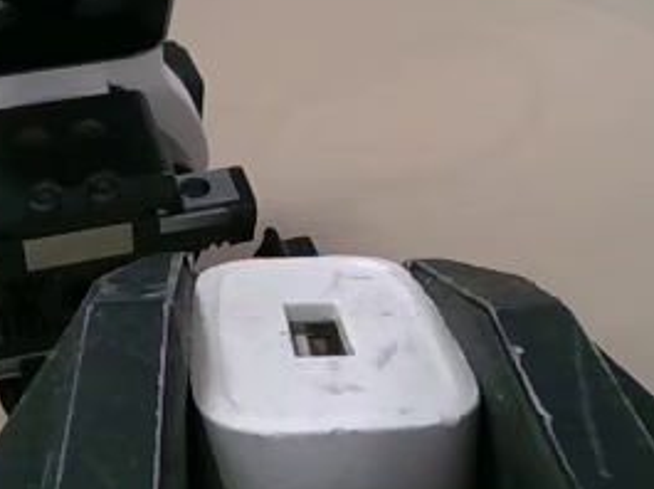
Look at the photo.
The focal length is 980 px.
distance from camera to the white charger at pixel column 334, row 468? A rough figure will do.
7cm
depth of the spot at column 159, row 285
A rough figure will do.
8cm
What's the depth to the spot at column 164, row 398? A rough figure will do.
7cm
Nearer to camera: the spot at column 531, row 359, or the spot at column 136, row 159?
the spot at column 531, row 359
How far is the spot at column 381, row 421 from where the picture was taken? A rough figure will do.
7cm
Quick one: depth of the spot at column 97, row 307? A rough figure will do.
8cm
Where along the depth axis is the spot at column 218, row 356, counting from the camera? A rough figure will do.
8cm
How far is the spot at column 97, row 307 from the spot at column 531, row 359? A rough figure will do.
3cm
